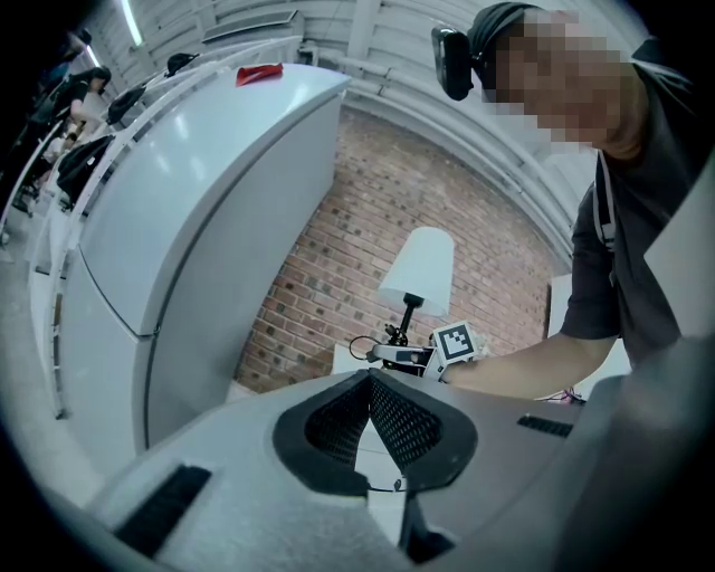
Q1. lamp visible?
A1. yes

